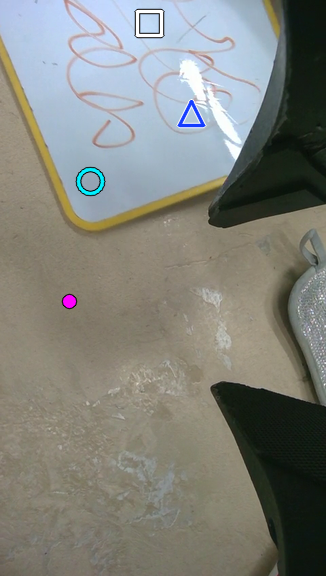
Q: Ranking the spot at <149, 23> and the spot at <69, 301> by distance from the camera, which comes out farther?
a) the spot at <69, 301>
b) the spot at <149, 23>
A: b) the spot at <149, 23>
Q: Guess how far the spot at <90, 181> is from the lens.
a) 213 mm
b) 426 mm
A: a) 213 mm
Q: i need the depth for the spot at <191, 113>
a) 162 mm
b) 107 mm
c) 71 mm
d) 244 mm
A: d) 244 mm
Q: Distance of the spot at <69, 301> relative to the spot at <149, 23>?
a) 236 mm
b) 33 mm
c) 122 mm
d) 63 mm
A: a) 236 mm
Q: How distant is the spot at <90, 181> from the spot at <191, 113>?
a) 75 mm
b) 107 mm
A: b) 107 mm
